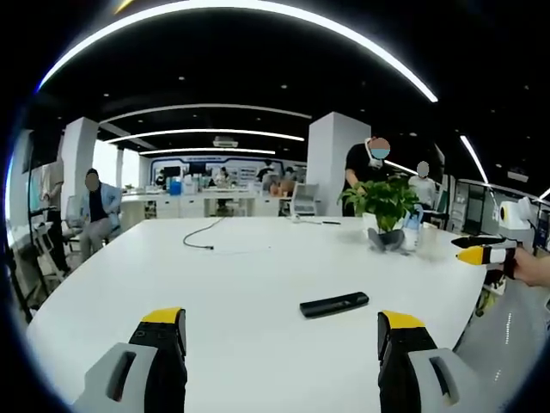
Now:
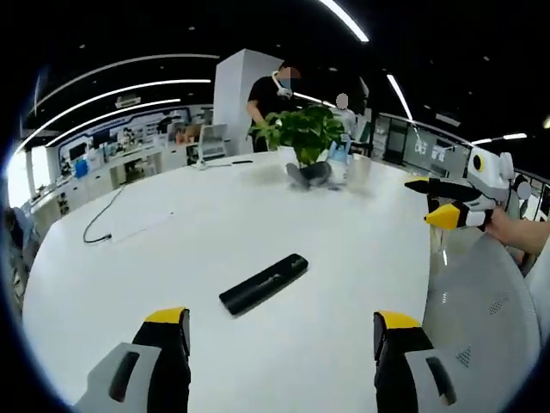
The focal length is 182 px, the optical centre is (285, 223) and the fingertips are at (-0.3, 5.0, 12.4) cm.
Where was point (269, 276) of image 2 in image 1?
[340, 301]
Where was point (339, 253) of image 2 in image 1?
[396, 298]
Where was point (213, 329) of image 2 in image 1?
[289, 325]
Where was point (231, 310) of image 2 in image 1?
[306, 314]
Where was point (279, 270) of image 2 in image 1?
[348, 299]
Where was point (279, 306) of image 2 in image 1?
[342, 321]
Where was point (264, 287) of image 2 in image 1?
[335, 307]
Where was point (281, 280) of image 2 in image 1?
[348, 305]
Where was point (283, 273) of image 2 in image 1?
[350, 301]
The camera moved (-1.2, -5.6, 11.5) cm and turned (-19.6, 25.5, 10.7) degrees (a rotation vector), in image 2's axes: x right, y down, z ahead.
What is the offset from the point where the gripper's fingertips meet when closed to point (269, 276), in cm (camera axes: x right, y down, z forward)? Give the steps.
Same point in image 1: (340, 301)
Lens distortion: too large to triangulate
Depth by eye ~ 26.2 cm
Right of the camera ~ -2.3 cm
Down from the camera ~ 7.9 cm
From the fingertips = (right, down, depth) - fingertips = (-2.3, 7.9, 26.2) - (-0.3, 5.0, 12.4) = (-2.0, 2.9, 13.8) cm
Is that point where the fingertips would close? no
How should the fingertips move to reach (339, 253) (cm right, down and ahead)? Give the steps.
Same point in image 1: (396, 298)
Lens distortion: too large to triangulate
Depth by eye ~ 33.8 cm
Right of the camera ~ 10.6 cm
Down from the camera ~ 5.8 cm
From the fingertips = (right, down, depth) - fingertips = (10.6, 5.8, 33.8) - (-0.3, 5.0, 12.4) = (10.9, 0.8, 21.4) cm
Is that point where the fingertips would close? no
